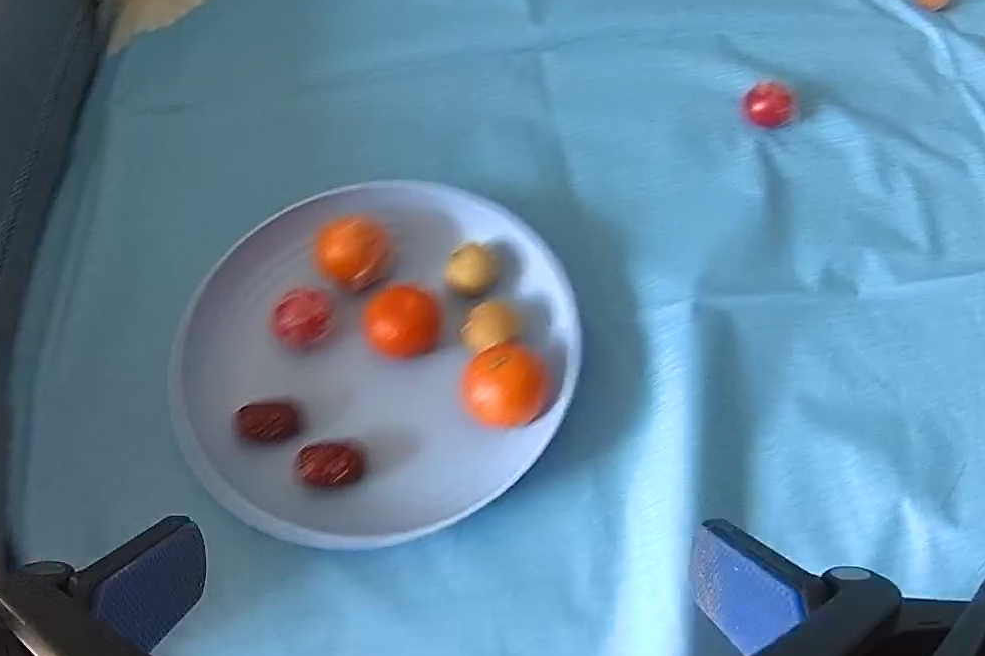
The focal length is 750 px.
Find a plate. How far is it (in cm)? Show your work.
Position in the image: (436, 464)
Endpoints: (187, 457), (562, 270)
Apparent span = sqrt((562 - 187)**2 + (457 - 270)**2) = 419 px
Real span ~ 20.6 cm
Distance from the camera = focal length * real span / apparent span = 750 * 20.6 / 419 = 36.9 cm
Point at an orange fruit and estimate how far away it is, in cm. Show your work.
Position in the image: (504, 383)
Endpoints: (463, 375), (548, 392)
Apparent span = sqrt((548 - 463)**2 + (392 - 375)**2) = 87 px
Real span ~ 3.9 cm
Distance from the camera = focal length * real span / apparent span = 750 * 3.9 / 87 = 33.6 cm
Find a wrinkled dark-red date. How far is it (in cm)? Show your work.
Position in the image: (331, 464)
Endpoints: (296, 465), (365, 465)
Apparent span = 365 - 296 = 69 px
Real span ~ 3.2 cm
Distance from the camera = focal length * real span / apparent span = 750 * 3.2 / 69 = 34.8 cm
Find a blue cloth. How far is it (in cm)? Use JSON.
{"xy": [860, 329], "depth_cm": 35.7}
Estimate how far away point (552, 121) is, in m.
0.452
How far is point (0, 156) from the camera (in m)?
0.409
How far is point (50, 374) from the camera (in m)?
0.376
